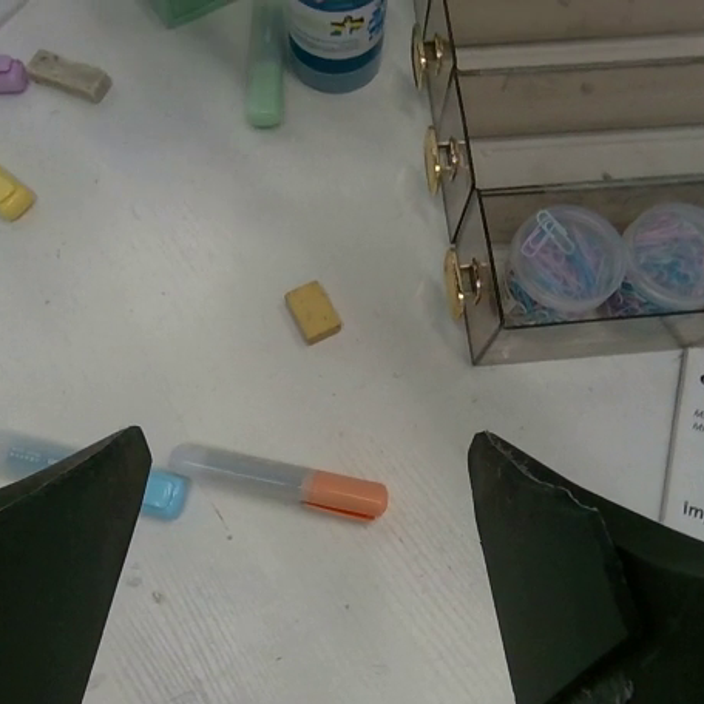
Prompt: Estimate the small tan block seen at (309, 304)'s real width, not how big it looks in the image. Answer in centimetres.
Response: Approximately 2.4 cm.

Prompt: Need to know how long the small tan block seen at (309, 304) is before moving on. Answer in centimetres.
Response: My estimate is 3.4 cm.

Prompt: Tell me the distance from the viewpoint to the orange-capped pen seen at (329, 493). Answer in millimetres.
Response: Approximately 316 mm.

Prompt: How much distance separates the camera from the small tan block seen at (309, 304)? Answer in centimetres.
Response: Close to 35.6 cm.

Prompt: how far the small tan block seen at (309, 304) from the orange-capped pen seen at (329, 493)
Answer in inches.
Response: roughly 4.4 in

